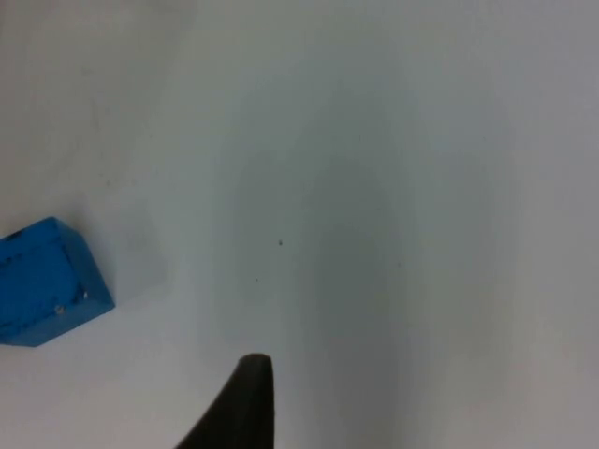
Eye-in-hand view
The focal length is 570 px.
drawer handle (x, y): no drawer handle in this image
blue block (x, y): (47, 282)
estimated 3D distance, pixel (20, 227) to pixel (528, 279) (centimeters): 31.0
